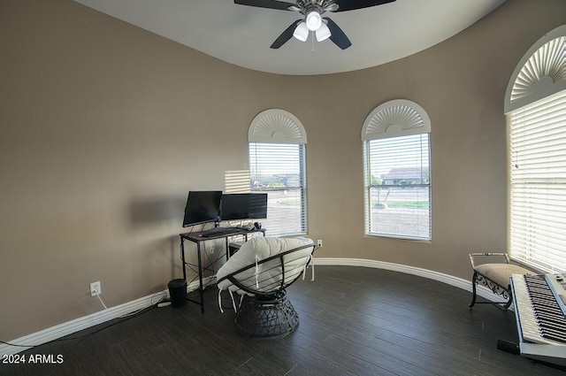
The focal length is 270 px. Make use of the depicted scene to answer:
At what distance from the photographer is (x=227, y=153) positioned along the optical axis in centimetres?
390

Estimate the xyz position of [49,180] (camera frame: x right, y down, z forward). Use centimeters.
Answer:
(-216, -7, 246)

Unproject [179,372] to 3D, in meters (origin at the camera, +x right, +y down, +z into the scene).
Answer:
(-0.78, 1.39, 1.99)

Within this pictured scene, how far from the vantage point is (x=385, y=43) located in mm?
3428

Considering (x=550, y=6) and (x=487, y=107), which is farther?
(x=487, y=107)

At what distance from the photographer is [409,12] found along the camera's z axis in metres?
2.80

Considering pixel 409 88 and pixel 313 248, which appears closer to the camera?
pixel 313 248

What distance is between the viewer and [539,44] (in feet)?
7.88

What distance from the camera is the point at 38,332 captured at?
2.37 metres

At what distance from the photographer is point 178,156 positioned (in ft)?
11.1

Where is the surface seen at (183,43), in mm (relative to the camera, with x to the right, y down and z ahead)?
(-1278, -1852, 3416)

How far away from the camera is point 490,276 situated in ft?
8.36

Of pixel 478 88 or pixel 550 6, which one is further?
pixel 478 88

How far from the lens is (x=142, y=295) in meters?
3.06

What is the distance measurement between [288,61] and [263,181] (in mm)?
1840

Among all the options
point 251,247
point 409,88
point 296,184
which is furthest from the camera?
point 296,184

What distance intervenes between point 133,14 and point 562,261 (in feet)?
15.5

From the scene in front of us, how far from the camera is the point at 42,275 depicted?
7.90 feet

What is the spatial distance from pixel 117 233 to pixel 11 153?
3.68ft

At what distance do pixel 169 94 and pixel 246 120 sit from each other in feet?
3.79

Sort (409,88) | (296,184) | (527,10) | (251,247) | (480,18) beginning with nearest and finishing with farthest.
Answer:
(251,247) < (527,10) < (480,18) < (409,88) < (296,184)

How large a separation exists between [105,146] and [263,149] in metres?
2.16

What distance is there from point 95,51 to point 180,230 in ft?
7.08
